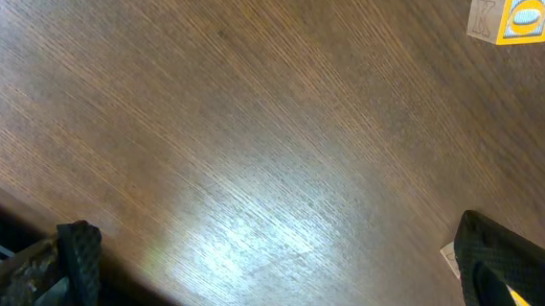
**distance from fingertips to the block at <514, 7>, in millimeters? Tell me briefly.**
About 190 mm.

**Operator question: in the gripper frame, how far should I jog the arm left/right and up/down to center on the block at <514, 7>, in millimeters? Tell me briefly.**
Go 137 mm to the right and 45 mm up.

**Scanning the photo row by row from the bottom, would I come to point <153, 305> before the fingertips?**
Yes.

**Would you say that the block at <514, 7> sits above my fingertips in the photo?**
Yes.

